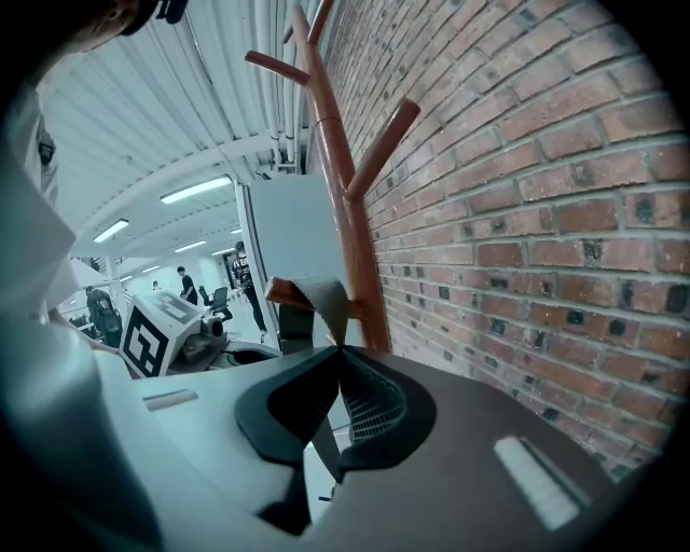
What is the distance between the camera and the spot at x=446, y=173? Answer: 33.3 cm from the camera.
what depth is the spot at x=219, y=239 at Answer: About 409.0 cm.
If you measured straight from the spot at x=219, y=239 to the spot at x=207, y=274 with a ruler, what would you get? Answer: That's roughly 129.0 cm.
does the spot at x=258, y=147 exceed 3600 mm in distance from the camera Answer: no
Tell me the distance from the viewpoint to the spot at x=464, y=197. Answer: The spot at x=464, y=197 sits about 31.3 cm away.
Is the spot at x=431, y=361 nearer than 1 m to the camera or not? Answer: yes
